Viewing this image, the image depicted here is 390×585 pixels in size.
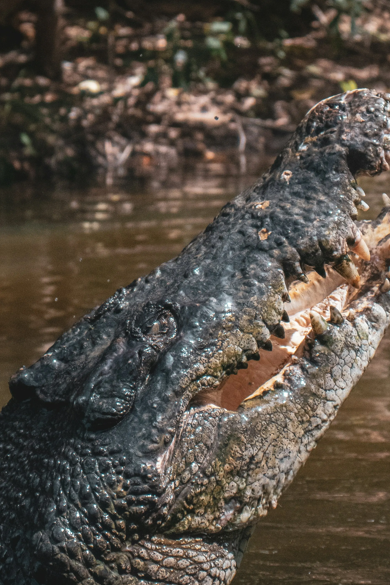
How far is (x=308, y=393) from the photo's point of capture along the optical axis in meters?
2.50

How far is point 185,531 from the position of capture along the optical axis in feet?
7.30

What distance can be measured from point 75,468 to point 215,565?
0.38m

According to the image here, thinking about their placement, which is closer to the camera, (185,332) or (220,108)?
(185,332)

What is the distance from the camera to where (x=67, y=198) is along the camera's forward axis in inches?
415

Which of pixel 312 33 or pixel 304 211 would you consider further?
pixel 312 33

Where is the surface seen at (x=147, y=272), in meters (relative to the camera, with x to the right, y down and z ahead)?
(-0.28, -0.12, 6.66)

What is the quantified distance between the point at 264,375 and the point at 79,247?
205 inches

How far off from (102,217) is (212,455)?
679cm

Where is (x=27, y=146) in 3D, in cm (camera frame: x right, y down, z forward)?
(-181, -157, 1223)

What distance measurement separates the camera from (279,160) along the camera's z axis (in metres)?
2.85

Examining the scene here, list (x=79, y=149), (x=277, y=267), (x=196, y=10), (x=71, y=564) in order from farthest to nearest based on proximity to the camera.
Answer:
(x=196, y=10) > (x=79, y=149) > (x=277, y=267) > (x=71, y=564)

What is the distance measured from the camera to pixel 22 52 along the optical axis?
46.8ft

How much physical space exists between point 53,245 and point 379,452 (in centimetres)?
418

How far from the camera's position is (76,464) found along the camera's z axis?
7.06 feet

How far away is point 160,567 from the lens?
218cm

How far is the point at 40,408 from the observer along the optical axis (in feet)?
7.62

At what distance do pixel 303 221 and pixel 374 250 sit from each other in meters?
0.32

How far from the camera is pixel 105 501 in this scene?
83.4 inches

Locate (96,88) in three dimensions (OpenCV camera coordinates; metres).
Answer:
(-1.16, -2.40, 13.45)

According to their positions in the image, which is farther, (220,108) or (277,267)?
(220,108)

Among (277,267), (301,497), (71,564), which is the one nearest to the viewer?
(71,564)

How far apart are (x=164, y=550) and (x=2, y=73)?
12.2m
